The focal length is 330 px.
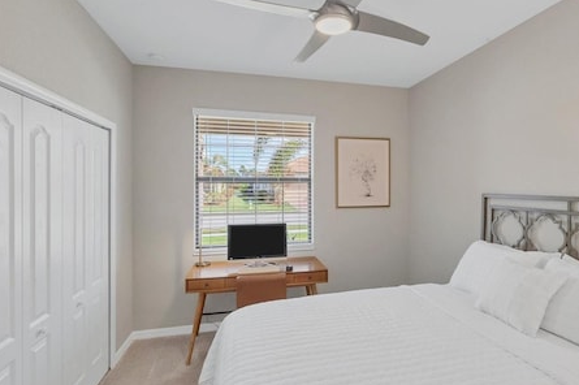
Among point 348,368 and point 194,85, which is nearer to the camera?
point 348,368

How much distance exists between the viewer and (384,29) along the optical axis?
1.89 m

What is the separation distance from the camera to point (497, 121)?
2.65 meters

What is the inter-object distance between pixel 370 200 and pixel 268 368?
2.79 meters

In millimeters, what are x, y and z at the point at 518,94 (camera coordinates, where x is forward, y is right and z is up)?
(2436, 1849, 792)

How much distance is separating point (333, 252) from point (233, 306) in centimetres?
127

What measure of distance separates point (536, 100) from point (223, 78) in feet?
9.83

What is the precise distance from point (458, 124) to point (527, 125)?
820 mm

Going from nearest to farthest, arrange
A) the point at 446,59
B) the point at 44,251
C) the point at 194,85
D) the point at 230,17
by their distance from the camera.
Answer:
the point at 44,251 < the point at 230,17 < the point at 446,59 < the point at 194,85

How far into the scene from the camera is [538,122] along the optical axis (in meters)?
2.26

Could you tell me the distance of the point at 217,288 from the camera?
316 cm

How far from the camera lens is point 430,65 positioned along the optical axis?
129 inches

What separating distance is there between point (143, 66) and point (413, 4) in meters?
2.73

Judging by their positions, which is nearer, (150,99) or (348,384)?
(348,384)

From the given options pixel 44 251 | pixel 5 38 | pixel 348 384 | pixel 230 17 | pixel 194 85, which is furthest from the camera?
pixel 194 85

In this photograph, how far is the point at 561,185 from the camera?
6.85 feet

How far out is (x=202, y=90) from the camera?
3.68m

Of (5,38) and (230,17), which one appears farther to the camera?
(230,17)

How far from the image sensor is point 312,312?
2.15 m

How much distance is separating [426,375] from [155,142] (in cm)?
326

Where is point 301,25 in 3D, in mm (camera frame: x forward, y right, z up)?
(2553, 107, 1302)

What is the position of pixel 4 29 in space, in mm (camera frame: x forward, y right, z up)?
(1662, -1280, 747)

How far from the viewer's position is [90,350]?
265cm
